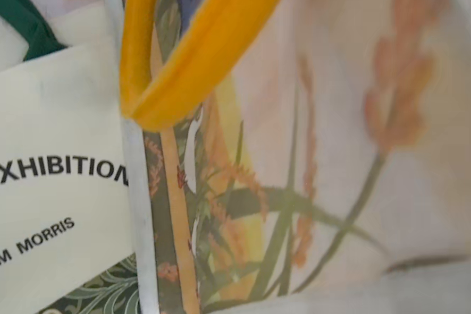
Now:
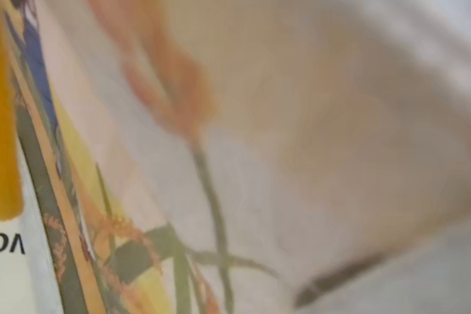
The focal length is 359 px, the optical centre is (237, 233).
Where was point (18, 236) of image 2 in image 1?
[122, 167]
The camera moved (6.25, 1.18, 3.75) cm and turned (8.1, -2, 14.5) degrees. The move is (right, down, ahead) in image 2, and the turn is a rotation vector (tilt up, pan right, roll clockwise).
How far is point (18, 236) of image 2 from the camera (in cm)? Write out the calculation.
In image 1: (122, 167)
Lens distortion: small
With the camera's turn undone = (122, 167) rotated by (-8.1, 2, -14.5) degrees = (130, 247)
Parallax in x = 130 - 18 = 112 px
Pixels from centre = 130 - 237 = -107 px
Depth = (focal length * move right - pixels from centre * move ahead) / parallax = (359 * 6.25 - (-107) * 3.75) / 112 = (2243.75 - (-401.25)) / 112 = 2645 / 112 = 23.6 cm
